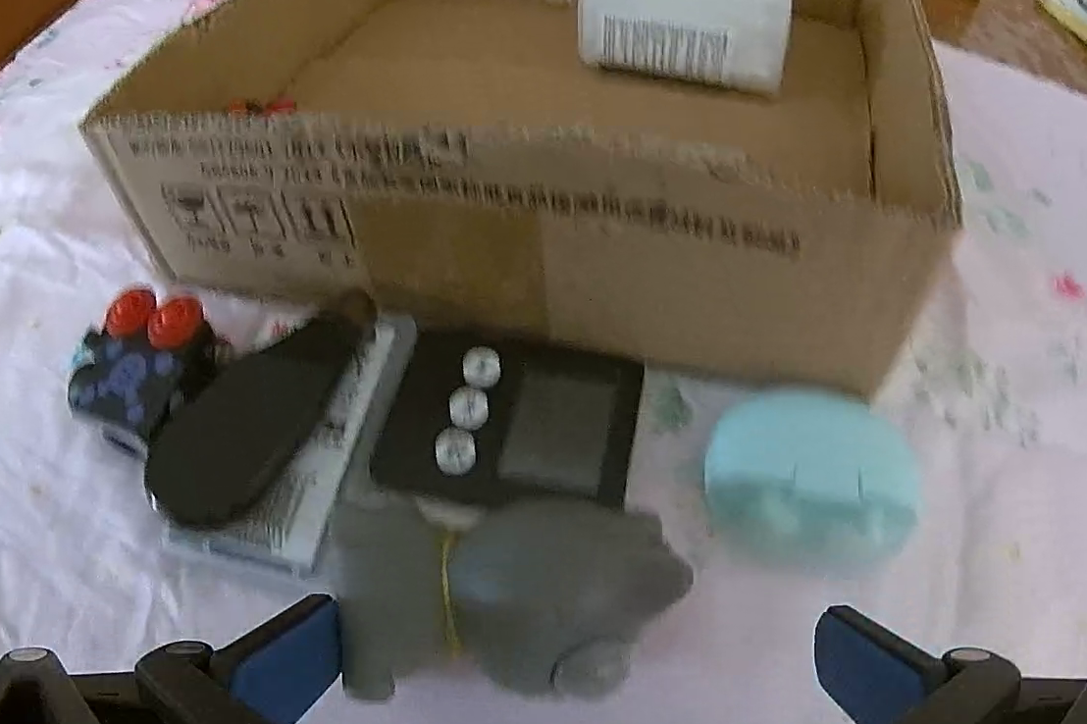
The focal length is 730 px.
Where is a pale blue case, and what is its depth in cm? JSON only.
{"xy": [806, 495], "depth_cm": 17.4}
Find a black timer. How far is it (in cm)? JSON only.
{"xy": [522, 433], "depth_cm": 19.8}
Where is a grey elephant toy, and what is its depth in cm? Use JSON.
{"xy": [530, 598], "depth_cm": 12.4}
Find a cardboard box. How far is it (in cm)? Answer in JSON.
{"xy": [567, 236], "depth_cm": 17.4}
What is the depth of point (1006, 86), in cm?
32.0
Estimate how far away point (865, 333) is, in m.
0.175
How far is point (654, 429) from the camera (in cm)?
20.7
